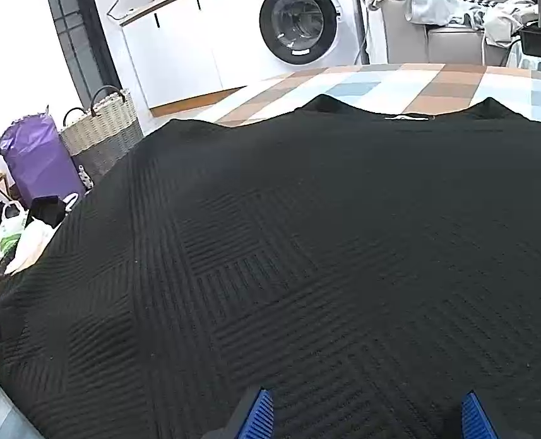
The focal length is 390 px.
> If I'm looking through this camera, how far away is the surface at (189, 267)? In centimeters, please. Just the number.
22.8
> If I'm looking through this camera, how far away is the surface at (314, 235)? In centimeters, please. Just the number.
21.7
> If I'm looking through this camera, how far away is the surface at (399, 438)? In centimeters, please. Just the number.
11.0
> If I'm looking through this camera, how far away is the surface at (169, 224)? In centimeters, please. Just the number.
27.4
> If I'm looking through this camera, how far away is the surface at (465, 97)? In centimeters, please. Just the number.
39.3
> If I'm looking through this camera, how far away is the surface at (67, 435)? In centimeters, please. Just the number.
14.9
